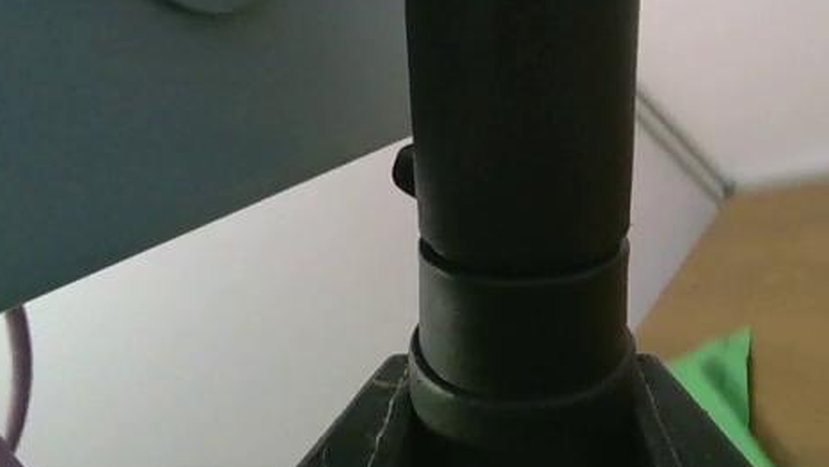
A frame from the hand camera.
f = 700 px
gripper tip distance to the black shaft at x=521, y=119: 4.7 centimeters
